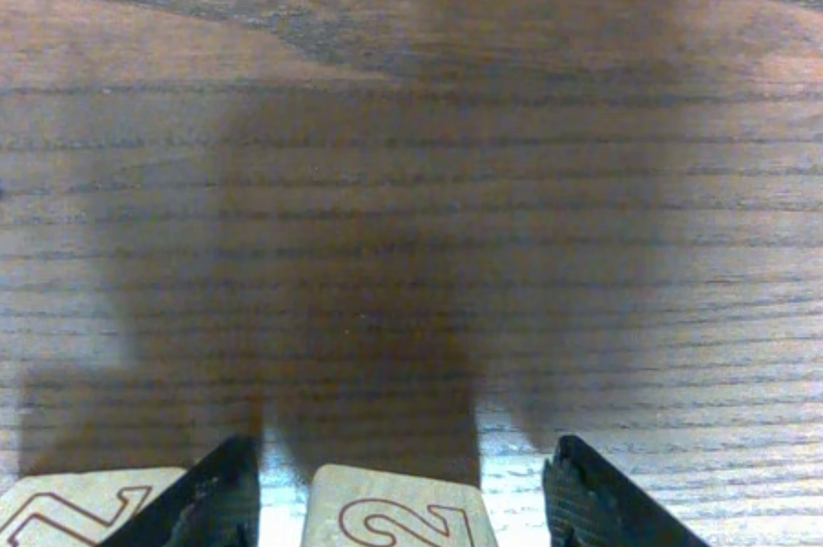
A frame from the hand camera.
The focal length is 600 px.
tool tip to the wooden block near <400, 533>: 1.1 cm
